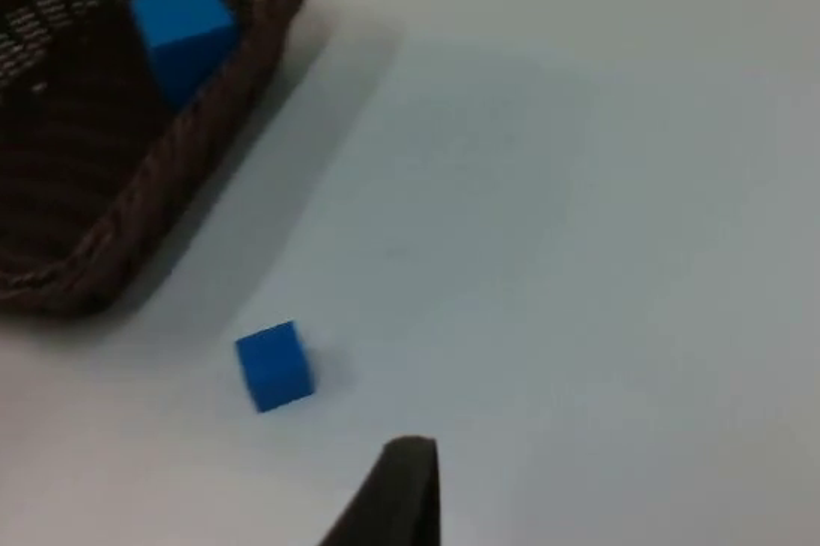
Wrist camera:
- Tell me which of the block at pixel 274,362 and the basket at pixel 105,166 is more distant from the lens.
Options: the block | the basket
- the basket
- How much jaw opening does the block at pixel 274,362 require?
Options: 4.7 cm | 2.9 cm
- 2.9 cm
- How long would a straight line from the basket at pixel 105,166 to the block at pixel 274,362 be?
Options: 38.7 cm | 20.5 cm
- 20.5 cm
